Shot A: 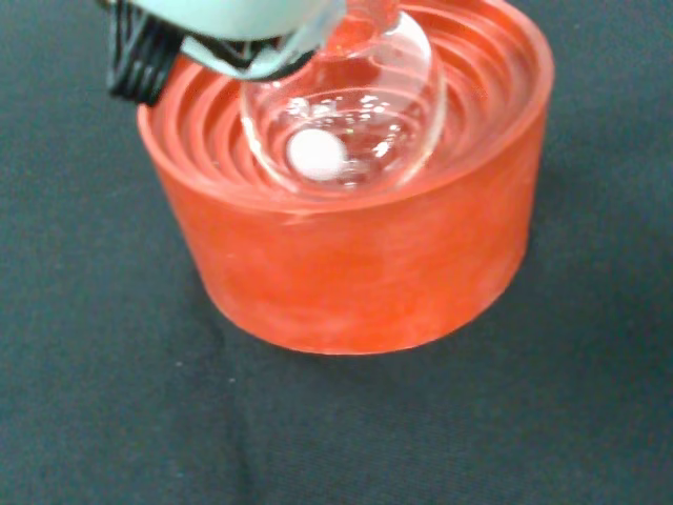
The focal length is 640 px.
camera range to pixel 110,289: 17.9 cm.
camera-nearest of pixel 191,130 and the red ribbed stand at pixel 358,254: The red ribbed stand at pixel 358,254.
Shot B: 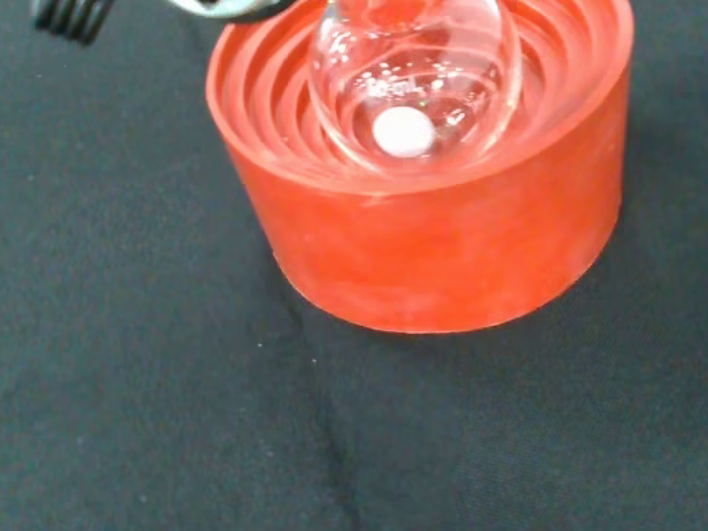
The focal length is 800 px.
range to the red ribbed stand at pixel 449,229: 15.8 cm.
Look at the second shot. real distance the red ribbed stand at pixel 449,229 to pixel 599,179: 3.8 cm.
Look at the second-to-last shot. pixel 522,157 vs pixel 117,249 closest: Pixel 522,157.
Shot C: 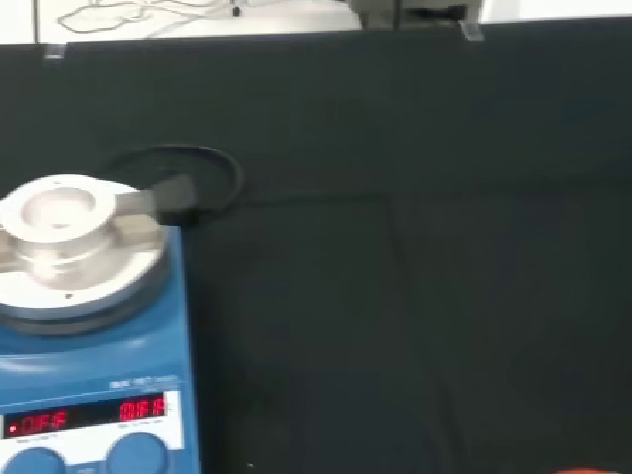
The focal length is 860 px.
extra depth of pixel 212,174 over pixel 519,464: 25.0 cm.
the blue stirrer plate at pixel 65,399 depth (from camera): 55.4 cm.
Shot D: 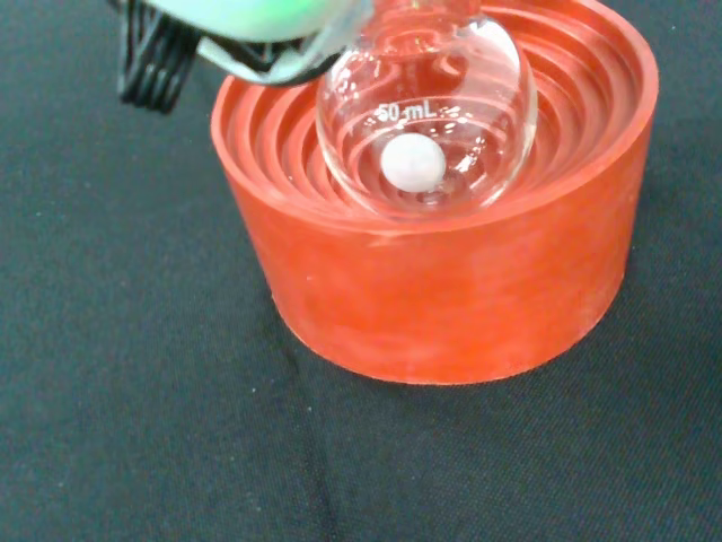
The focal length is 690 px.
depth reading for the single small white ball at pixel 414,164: 14.1 cm.
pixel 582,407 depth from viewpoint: 14.7 cm.
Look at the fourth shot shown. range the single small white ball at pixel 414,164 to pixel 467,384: 5.1 cm.
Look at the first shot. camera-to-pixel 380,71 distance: 14.5 cm.
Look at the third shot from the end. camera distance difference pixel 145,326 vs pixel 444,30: 3.8 cm.
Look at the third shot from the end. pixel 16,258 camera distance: 23.1 cm.
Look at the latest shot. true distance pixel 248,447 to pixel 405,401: 3.6 cm.
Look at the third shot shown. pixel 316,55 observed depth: 101.0 cm.
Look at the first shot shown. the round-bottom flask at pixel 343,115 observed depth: 14.6 cm.
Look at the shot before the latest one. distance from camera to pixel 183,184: 67.1 cm.
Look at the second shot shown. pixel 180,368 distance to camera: 19.5 cm.
